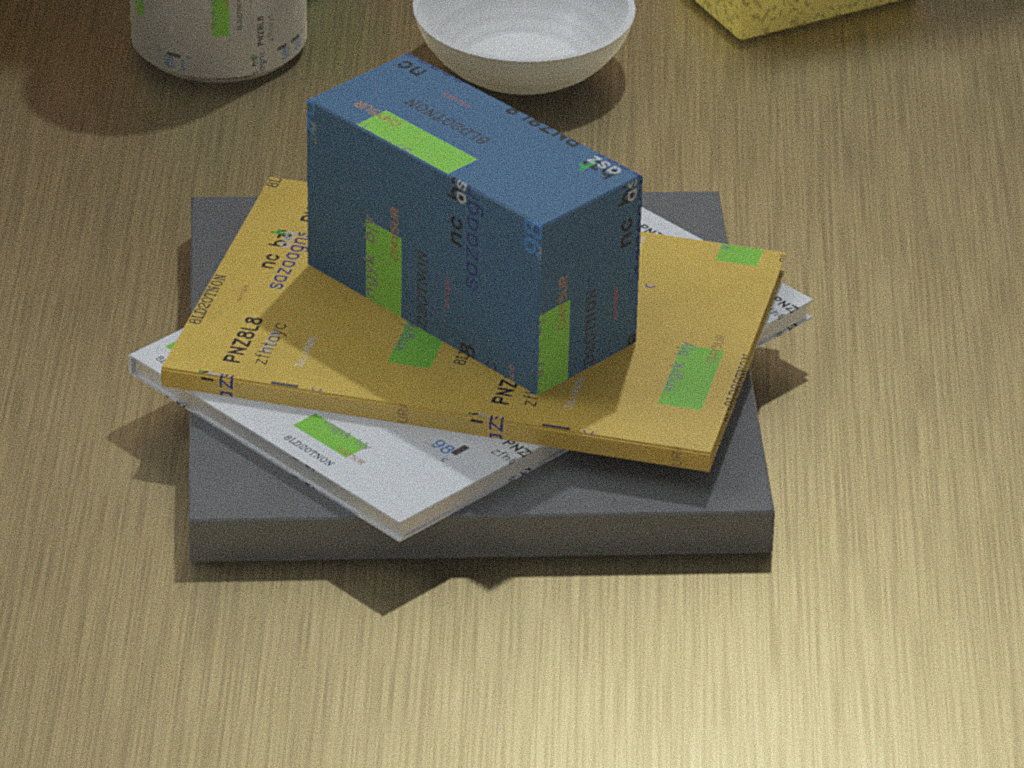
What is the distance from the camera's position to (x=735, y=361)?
1966mm

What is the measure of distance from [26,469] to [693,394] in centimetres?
28.4

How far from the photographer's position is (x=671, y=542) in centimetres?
191.4

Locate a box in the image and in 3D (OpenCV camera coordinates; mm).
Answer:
(474, 222), at (-16, -67, 1926)

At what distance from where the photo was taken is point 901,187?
2.167 metres

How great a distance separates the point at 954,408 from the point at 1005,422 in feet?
0.077

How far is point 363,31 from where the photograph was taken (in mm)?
2280

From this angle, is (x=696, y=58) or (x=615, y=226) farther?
(x=696, y=58)

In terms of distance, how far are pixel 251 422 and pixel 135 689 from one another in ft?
0.497

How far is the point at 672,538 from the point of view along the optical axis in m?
1.913

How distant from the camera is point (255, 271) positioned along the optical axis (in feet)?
6.622

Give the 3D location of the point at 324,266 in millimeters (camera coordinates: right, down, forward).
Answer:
(-81, -51, 2014)

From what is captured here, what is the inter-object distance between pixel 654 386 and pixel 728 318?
6.3 cm

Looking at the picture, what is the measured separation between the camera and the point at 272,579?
6.229 feet

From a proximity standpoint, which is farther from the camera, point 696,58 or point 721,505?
point 696,58

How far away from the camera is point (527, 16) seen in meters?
2.277

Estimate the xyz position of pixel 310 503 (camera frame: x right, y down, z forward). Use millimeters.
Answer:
(-83, 49, 1906)
